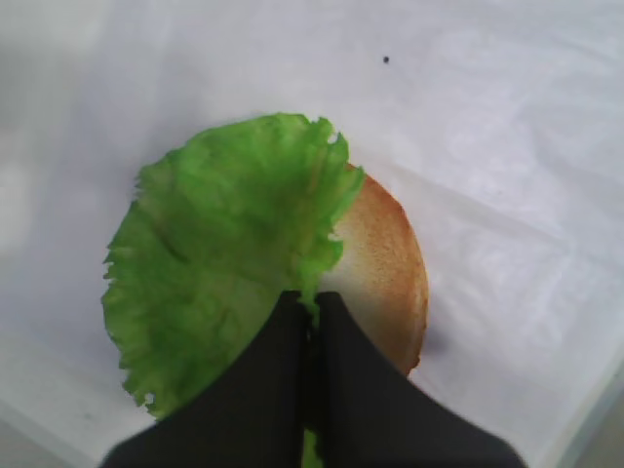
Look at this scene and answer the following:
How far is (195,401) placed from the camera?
0.231 ft

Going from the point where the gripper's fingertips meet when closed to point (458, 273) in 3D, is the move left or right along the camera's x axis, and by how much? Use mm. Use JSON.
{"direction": "right", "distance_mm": 48}

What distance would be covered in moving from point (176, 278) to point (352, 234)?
61mm

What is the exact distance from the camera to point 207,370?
153mm

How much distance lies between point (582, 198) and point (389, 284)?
0.217 feet

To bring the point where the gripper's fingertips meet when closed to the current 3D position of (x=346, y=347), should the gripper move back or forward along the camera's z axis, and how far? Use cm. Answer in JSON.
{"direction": "back", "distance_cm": 3.4}

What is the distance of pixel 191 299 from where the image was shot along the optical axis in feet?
0.514

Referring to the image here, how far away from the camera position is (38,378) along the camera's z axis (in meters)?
0.193

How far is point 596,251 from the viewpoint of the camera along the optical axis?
150 millimetres

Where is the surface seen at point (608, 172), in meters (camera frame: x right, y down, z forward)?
(0.091, -0.015, 0.148)

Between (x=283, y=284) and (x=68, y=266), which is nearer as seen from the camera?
(x=283, y=284)

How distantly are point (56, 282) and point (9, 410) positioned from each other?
0.199 ft

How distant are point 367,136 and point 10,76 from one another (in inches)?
5.18

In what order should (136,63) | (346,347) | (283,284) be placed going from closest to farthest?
1. (346,347)
2. (283,284)
3. (136,63)

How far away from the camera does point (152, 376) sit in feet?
0.519

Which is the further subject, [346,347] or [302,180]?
[302,180]

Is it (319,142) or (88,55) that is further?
(88,55)

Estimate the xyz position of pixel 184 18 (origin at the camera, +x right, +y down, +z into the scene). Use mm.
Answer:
(-46, -71, 168)

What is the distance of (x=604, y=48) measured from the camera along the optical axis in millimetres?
146

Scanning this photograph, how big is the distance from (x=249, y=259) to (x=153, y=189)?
4.4 centimetres

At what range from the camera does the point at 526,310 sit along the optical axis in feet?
0.509

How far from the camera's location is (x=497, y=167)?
15.4cm

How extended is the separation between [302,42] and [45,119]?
102 millimetres

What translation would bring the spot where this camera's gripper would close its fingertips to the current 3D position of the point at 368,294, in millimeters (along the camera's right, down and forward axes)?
(17, -2, 26)

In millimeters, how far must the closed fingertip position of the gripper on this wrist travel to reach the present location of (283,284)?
27

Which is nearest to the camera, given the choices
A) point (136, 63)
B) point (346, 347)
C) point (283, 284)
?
point (346, 347)

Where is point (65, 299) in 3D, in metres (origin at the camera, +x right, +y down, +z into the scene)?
(-0.097, 0.031, 0.187)
